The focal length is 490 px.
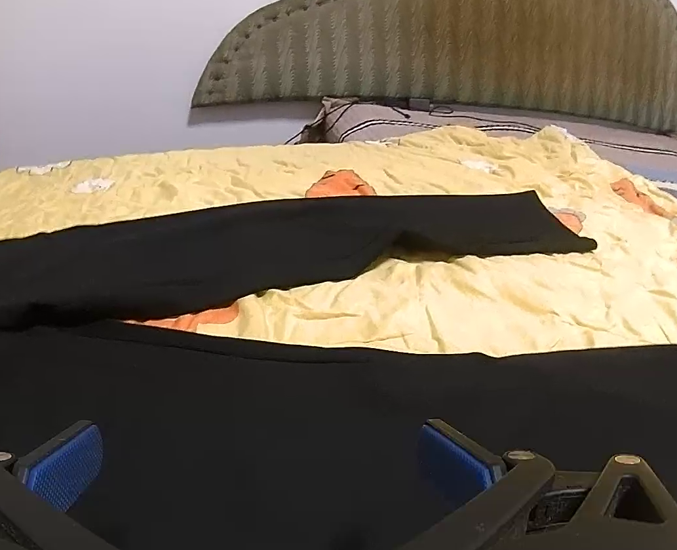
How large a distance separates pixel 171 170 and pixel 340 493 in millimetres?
564

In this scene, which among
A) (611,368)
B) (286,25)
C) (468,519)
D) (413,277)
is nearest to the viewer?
(468,519)

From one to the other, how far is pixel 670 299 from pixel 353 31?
1.168 metres

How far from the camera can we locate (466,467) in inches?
4.02

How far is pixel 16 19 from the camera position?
110.4 cm

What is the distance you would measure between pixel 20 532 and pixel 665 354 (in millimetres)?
381

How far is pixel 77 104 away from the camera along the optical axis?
1.269 m

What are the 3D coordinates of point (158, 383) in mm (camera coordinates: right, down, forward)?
(-93, 56, 239)

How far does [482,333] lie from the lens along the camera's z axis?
0.324 meters

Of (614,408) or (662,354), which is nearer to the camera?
(614,408)

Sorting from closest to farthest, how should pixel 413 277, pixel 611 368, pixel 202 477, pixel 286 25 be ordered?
pixel 202 477, pixel 611 368, pixel 413 277, pixel 286 25

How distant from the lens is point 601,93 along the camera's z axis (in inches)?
56.84

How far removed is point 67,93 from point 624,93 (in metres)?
1.849

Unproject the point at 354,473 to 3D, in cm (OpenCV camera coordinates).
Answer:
(0.8, 8.4, 19.7)

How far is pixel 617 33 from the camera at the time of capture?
1.341 meters

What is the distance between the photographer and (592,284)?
0.387m

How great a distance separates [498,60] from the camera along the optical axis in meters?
1.357

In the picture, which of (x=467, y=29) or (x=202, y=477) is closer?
(x=202, y=477)

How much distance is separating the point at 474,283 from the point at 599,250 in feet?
0.579

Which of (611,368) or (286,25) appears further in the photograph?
(286,25)

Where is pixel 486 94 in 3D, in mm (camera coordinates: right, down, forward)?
(472, -558, 1407)

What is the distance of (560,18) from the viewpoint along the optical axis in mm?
1305

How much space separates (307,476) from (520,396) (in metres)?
0.142
